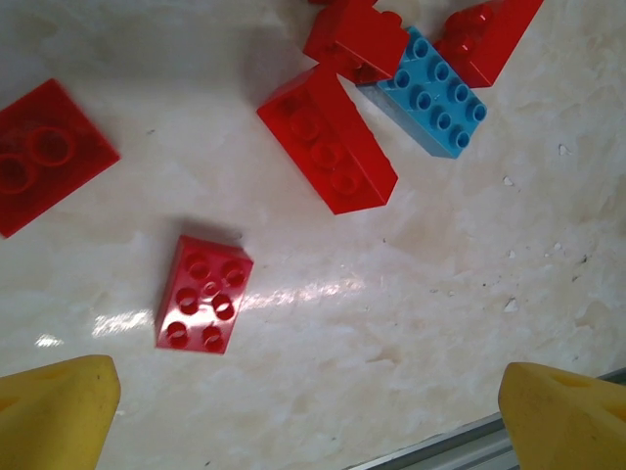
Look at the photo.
Input: How distant is the table at (391, 324) from the point at (463, 214)?
Output: 0.082 metres
Input: How distant is the point at (38, 448) from the point at (325, 395)?
Output: 0.190 metres
Input: How distant is the point at (407, 337) from the point at (245, 250)?
Output: 0.128 metres
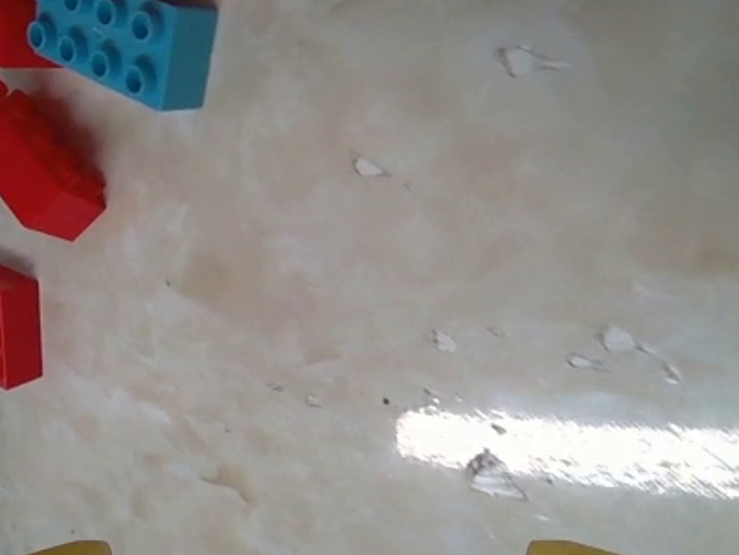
Input: How distant is the point at (363, 192) from the blue brick at (122, 30)?
Output: 0.091 metres
Input: How distant is the point at (631, 394) from the point at (271, 249)?
Output: 0.116 metres
Input: How distant is the point at (195, 473) from the point at (517, 318)?
Output: 0.154 metres
